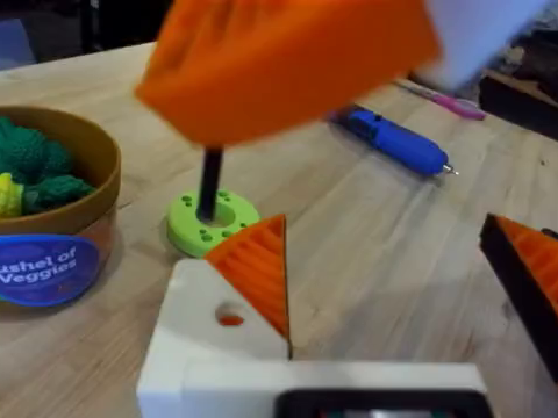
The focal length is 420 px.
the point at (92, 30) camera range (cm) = 254
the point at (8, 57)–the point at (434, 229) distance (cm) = 153
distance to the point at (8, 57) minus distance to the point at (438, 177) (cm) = 83
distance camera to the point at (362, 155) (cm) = 61
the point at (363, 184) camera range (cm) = 54
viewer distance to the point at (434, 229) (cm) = 50
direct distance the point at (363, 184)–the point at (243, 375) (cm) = 47
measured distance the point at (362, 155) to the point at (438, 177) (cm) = 11
